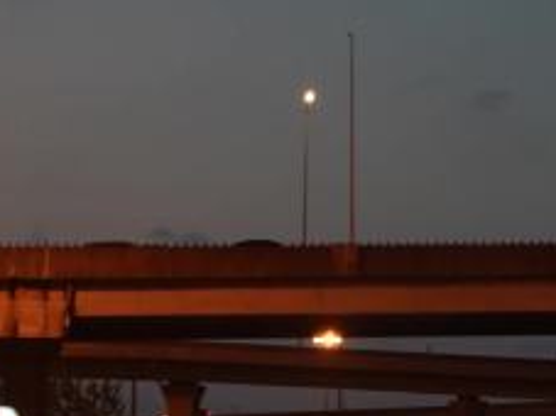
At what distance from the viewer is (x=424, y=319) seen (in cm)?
6163

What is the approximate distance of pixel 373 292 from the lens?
60.2 metres

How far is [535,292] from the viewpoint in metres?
59.1

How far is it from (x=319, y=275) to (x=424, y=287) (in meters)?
2.97

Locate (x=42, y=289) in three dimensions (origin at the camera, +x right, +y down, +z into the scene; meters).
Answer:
(-6.59, 2.32, 61.05)

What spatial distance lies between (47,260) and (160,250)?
3.14m

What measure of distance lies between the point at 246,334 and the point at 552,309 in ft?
34.7

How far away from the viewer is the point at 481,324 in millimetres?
62356

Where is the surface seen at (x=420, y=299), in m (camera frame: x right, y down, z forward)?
(3.97, 2.57, 59.98)

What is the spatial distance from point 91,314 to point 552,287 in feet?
42.8

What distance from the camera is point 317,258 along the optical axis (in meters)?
60.1

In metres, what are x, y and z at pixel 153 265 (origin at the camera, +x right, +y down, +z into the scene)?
(-3.49, 1.62, 60.59)

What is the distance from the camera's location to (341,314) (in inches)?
2412

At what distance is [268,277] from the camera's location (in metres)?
60.5

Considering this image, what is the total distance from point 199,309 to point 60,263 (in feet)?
13.4

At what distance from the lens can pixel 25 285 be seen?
6119 centimetres

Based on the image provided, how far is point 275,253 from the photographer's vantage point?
2386 inches
